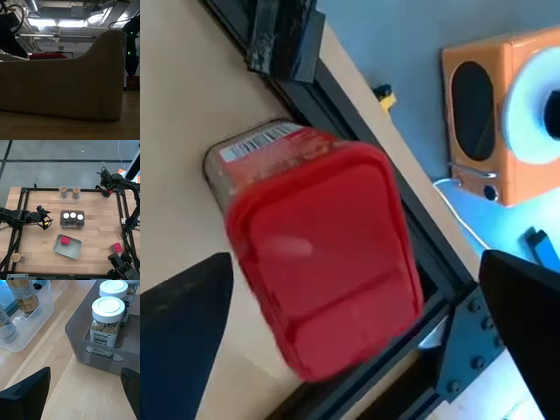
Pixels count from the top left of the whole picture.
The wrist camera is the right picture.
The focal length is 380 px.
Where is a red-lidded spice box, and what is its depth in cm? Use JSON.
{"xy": [318, 252], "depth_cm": 10.1}
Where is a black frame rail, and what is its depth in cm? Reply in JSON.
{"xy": [337, 113], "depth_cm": 16.0}
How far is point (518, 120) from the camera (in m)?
0.973
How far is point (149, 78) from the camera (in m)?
0.148
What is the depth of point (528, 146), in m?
1.006
